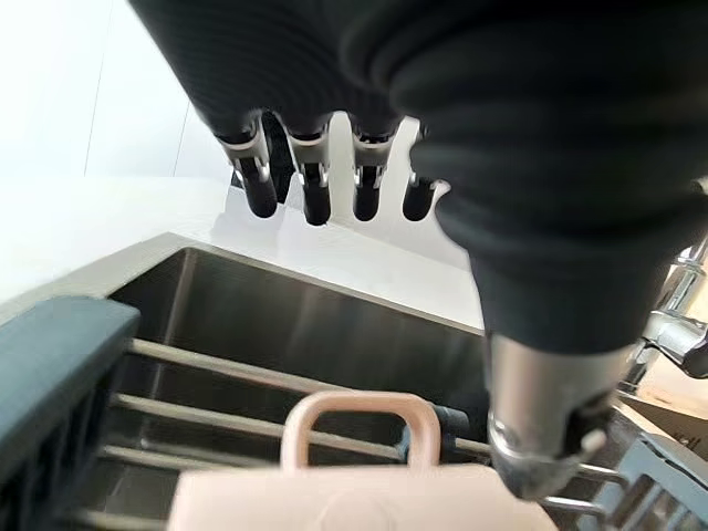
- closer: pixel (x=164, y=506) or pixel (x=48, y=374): Pixel (x=48, y=374).
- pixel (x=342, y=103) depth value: 3.2 inches.
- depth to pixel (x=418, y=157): 2.7 inches.
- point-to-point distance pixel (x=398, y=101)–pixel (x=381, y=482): 4.4 inches.
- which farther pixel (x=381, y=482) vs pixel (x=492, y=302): Pixel (x=381, y=482).
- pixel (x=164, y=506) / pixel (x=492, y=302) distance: 5.8 inches.
